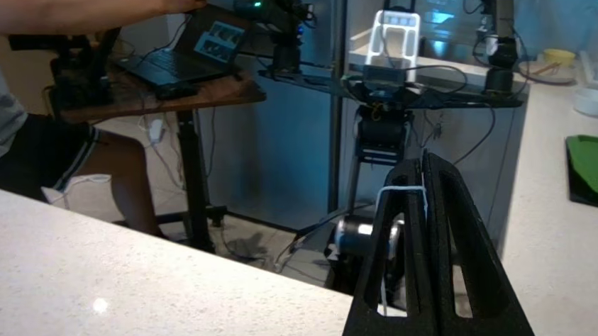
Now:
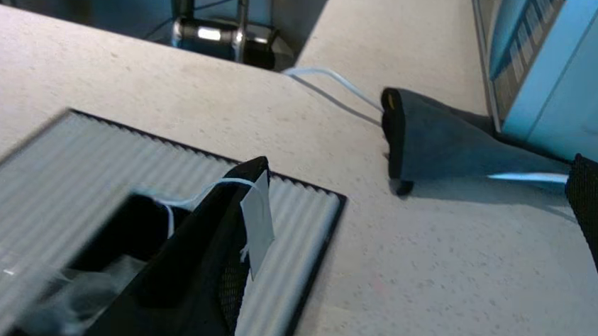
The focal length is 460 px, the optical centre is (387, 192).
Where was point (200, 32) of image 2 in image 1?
[360, 228]
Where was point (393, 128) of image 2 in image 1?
out of view
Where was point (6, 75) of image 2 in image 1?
out of view
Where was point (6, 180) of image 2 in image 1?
out of view
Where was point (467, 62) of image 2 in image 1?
out of view
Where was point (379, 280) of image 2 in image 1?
out of view
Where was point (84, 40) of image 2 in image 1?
[316, 302]
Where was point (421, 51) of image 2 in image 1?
out of view
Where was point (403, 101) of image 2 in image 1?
out of view
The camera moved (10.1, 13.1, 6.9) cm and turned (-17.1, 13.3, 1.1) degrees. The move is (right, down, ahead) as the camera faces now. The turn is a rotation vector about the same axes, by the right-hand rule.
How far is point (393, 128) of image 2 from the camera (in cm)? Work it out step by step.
Same point in image 1: out of view, so can't triangulate
Depth by eye ≈ 41.7 cm
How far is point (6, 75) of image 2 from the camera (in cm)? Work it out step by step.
Same point in image 1: out of view, so can't triangulate
Depth by eye ≈ 41.4 cm
